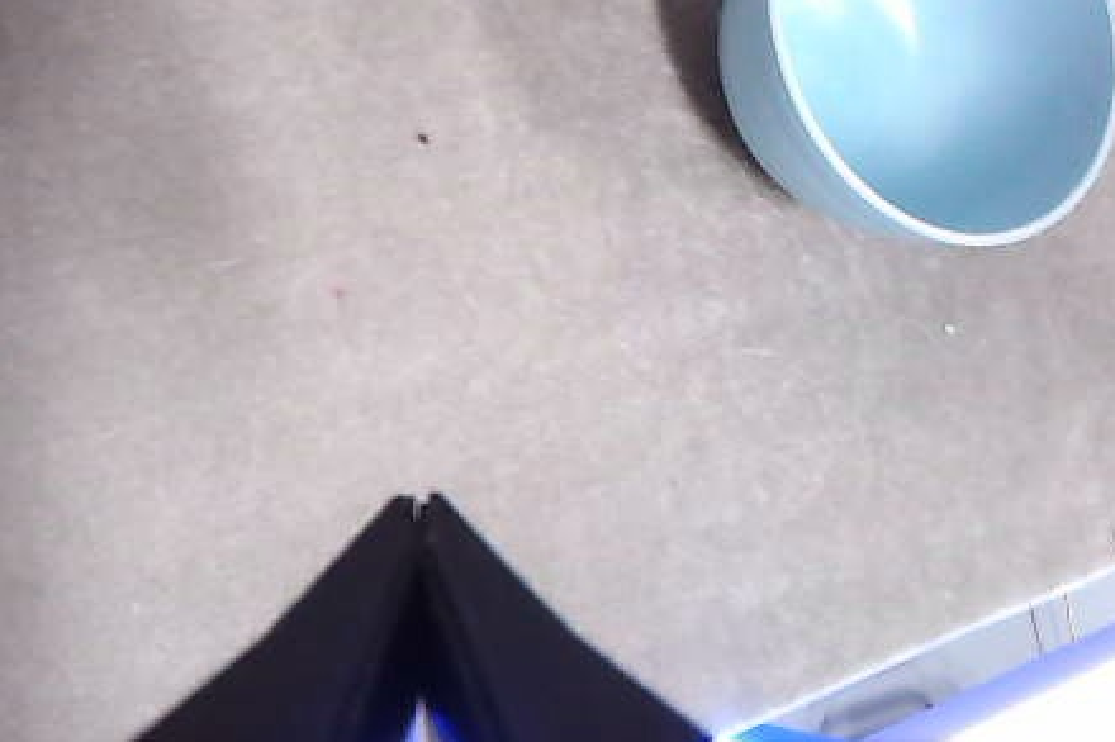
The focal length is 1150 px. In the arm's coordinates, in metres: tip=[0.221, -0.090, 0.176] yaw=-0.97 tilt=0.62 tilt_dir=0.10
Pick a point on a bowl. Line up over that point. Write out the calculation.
Bowl: pixel (923, 26)
Spot straight below the gripper: (199, 536)
Offset right in the picture ≈ 0.219 m
Offset up in the picture ≈ 0.154 m
Picture right, in the arm's axes = (cos(yaw), sin(yaw)) = (cos(-0.97), sin(-0.97)) = (0.565, -0.825)
Picture up, in the arm's axes = (-sin(yaw), cos(yaw)) = (0.825, 0.565)
Move = offset right * picture right + offset up * picture up = 0.219 * (0.565, -0.825) + 0.154 * (0.825, 0.565) = (0.251, -0.094) m
Target = tip + move = (0.221, -0.090) + (0.251, -0.094) = (0.472, -0.184) m
Length of the move = sqrt(0.251^2 + (-0.094)^2) = 0.268 m
Already lined up (within 0.02 m)? 0.268 >= 0.02, so no
